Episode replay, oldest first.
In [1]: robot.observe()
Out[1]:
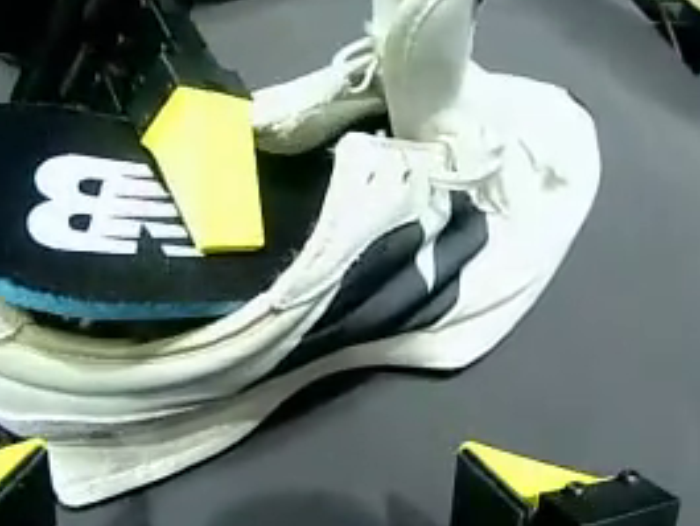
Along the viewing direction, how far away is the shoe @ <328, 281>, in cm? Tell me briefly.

Looks like 14.3 centimetres.

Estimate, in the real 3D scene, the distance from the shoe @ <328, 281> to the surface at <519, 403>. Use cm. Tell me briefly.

roughly 12.0 centimetres

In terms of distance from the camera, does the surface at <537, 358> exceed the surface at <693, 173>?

no

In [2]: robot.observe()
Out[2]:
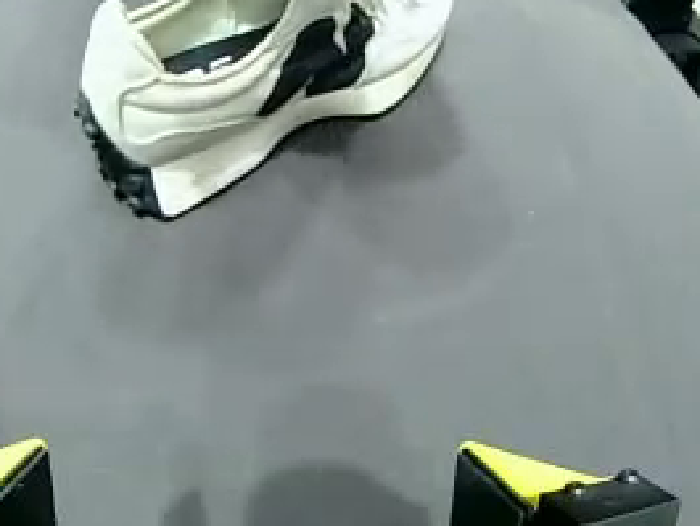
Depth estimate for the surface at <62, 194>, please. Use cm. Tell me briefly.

Around 30.9 centimetres.

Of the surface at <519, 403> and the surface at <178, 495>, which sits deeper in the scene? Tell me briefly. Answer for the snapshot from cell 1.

Probably the surface at <519, 403>.

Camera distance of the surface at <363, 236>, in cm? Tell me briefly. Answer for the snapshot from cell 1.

14.8 centimetres.

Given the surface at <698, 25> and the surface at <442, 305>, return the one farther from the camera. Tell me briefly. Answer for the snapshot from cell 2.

The surface at <698, 25>, by depth.

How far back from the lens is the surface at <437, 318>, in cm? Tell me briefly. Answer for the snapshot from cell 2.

The camera is 30.7 centimetres from the surface at <437, 318>.

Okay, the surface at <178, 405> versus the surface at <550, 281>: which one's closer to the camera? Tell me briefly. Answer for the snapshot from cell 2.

The surface at <178, 405> sits closer.

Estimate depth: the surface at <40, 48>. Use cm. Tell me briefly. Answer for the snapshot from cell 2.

It's about 36.4 centimetres away.

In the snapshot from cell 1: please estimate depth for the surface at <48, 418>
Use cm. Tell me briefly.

Close to 12.3 centimetres.

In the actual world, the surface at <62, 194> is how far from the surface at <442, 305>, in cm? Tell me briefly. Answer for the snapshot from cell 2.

My estimate is 23.7 centimetres.

